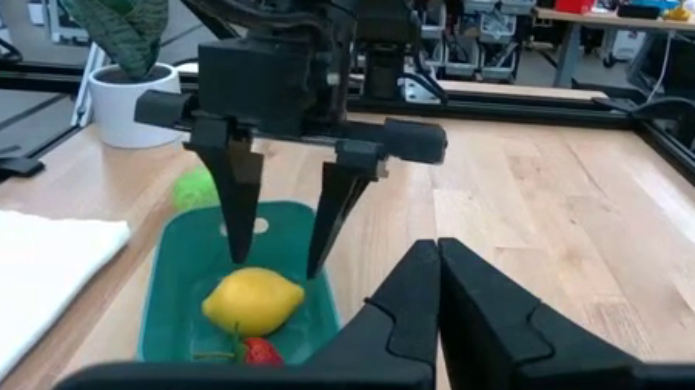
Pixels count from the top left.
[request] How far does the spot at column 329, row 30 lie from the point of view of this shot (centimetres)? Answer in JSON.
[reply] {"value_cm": 25}
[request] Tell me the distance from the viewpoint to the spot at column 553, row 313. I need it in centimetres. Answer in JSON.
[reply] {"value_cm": 7}
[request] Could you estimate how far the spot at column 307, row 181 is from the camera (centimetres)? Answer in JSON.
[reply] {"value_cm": 54}
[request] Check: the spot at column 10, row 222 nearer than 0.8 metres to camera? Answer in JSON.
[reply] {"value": true}
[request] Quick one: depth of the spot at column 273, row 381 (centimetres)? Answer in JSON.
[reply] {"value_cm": 4}
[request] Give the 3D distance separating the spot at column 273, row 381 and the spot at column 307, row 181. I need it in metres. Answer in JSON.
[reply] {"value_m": 0.50}
